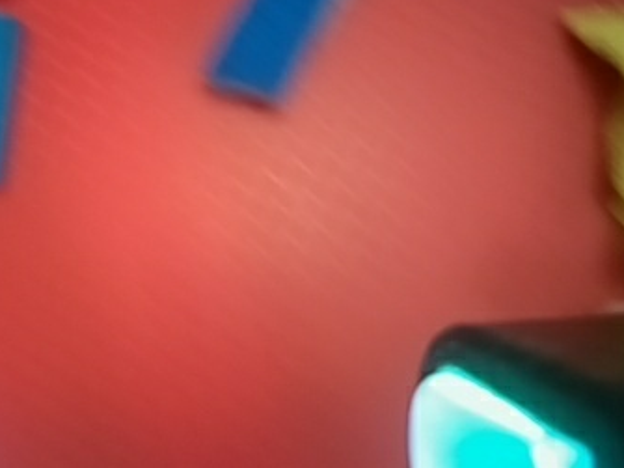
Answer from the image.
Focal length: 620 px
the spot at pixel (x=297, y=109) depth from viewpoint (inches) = 8.9
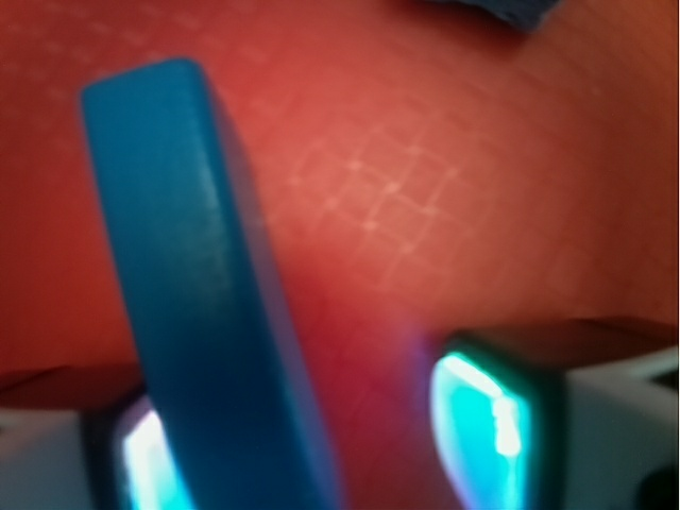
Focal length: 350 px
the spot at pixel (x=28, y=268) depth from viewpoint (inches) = 2.7
